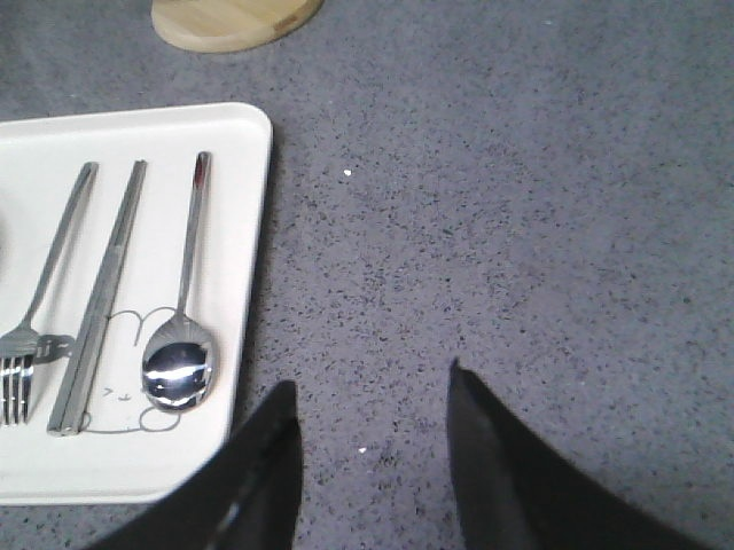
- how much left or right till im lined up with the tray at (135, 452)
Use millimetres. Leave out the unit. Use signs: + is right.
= -112
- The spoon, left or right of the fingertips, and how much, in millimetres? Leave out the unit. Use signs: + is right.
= -97
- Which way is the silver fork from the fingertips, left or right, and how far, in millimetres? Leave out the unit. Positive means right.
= -185
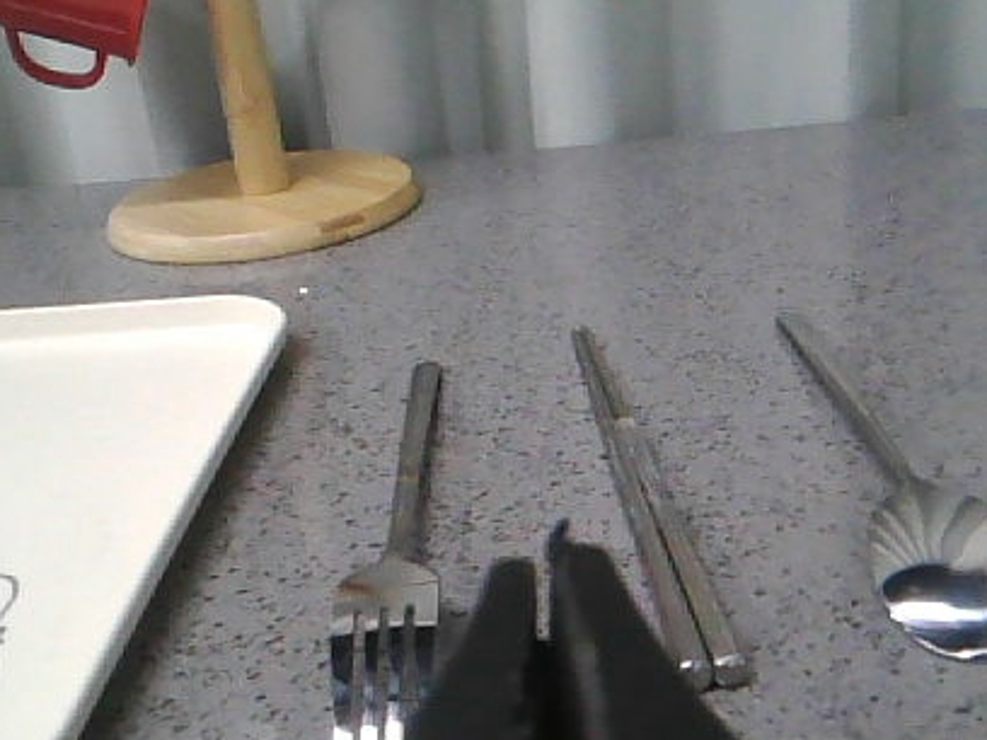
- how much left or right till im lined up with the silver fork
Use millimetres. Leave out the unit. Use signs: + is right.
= -35
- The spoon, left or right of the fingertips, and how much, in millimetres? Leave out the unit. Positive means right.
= 90
